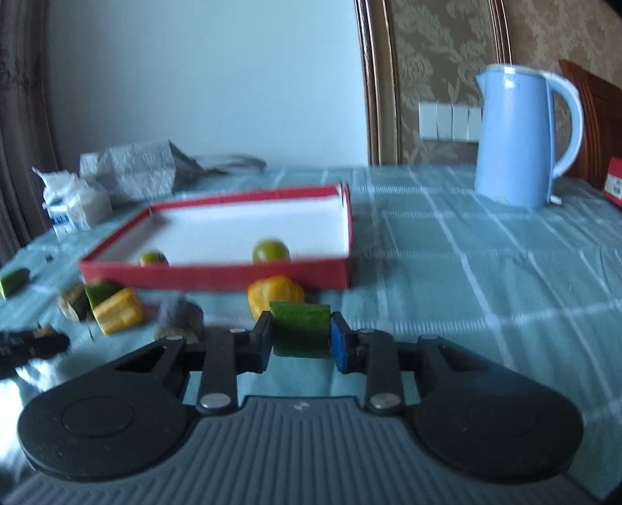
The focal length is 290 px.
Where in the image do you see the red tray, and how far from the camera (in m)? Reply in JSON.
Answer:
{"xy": [218, 277], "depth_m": 0.243}

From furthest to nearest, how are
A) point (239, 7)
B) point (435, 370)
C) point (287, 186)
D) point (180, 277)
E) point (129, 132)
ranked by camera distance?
point (129, 132)
point (239, 7)
point (287, 186)
point (180, 277)
point (435, 370)

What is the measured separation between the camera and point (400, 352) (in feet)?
0.28

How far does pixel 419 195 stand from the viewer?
0.42 metres

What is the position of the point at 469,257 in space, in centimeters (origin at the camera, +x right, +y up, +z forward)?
(17.6, -1.1, 26.4)

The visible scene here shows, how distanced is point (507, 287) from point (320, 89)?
2.156 ft

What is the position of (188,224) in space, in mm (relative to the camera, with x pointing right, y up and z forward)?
(-165, 33, 407)

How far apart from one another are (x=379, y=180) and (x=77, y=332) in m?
0.51

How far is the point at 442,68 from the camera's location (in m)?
0.53

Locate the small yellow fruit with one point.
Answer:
[275, 296]

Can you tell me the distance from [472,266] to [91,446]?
0.30 meters

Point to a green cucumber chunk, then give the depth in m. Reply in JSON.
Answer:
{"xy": [300, 329], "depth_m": 0.123}

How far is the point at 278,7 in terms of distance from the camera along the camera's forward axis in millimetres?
573

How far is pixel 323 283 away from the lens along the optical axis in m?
0.24

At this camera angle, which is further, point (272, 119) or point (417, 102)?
point (272, 119)

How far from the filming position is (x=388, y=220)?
358mm

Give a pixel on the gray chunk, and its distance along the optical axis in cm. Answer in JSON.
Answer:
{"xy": [180, 319], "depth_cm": 18.5}

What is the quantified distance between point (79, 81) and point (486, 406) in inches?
50.85

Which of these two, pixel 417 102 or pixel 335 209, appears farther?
pixel 417 102

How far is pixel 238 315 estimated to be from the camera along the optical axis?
229 mm

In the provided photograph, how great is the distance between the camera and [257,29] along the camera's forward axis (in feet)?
2.02
